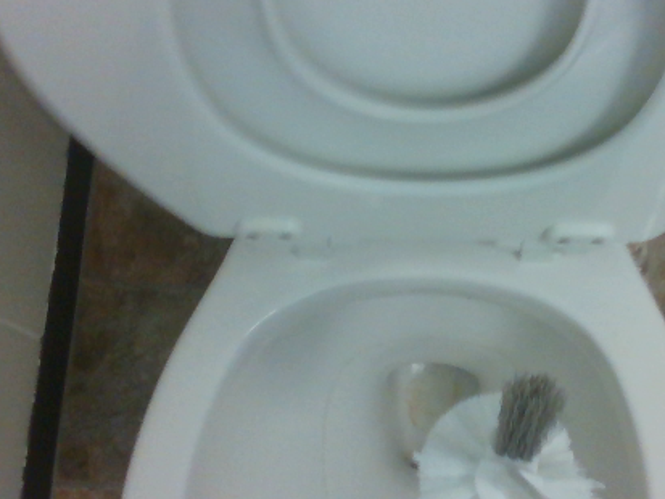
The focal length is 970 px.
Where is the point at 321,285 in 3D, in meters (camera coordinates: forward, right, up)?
(0.633, -0.007, -0.023)

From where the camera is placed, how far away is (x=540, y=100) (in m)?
0.456

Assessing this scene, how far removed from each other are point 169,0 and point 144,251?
0.657m

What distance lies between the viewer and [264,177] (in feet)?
1.712

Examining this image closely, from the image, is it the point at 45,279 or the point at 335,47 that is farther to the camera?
the point at 45,279

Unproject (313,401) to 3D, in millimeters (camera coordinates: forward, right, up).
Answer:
(760, -15, -118)

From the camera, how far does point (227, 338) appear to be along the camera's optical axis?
0.629 metres

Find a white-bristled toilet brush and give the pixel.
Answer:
[506,485]

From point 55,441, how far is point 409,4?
0.707 metres

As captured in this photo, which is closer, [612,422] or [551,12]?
[551,12]

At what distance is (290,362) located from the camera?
0.719m

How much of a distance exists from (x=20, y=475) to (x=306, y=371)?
0.330 meters

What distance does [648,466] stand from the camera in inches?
22.68

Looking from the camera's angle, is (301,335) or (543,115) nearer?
(543,115)

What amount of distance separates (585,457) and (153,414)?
288mm

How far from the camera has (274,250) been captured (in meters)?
0.601

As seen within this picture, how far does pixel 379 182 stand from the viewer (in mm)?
527

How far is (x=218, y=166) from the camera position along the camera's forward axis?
1.689ft
